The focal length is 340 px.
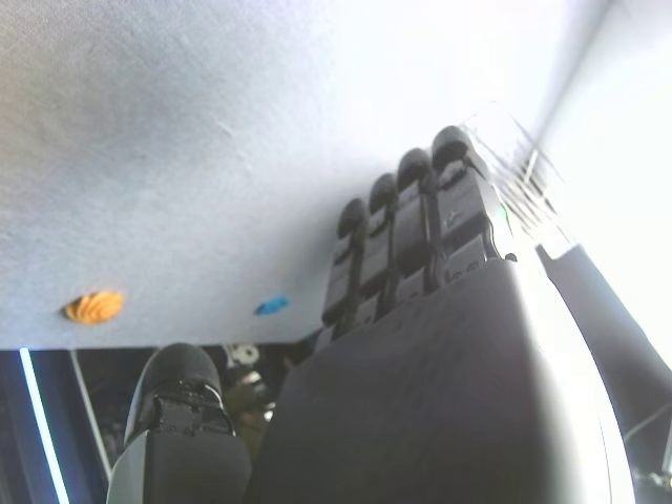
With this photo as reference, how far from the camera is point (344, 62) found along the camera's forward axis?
8.26 inches

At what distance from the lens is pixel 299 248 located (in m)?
0.41

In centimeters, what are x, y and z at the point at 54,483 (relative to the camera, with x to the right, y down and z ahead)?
(-39.7, 28.0, 43.5)

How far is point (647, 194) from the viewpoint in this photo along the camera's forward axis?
40.9 centimetres

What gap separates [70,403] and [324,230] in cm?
47.9

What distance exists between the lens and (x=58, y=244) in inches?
8.52

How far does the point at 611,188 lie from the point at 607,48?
0.18 metres

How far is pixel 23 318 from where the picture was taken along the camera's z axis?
262mm

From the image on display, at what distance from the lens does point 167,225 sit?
0.26 m

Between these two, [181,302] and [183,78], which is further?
[181,302]

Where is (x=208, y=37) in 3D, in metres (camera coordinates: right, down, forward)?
(-0.069, -0.106, 0.157)

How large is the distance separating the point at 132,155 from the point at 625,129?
0.47 metres

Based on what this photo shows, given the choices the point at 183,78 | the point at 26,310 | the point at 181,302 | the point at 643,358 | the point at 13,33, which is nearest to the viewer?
the point at 13,33

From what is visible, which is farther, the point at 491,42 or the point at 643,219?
the point at 643,219

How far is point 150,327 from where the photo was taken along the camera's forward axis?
39.3 centimetres

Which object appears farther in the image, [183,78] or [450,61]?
[450,61]

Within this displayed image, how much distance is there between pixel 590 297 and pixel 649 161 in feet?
1.08

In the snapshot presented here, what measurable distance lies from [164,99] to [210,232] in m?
0.14

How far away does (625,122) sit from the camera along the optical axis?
373 millimetres

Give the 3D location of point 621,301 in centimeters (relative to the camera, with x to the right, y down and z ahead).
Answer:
(44.3, 5.7, 58.2)

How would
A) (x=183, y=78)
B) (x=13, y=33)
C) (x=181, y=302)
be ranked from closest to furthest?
1. (x=13, y=33)
2. (x=183, y=78)
3. (x=181, y=302)

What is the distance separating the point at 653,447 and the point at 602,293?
10.28 inches

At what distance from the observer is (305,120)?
0.768 feet
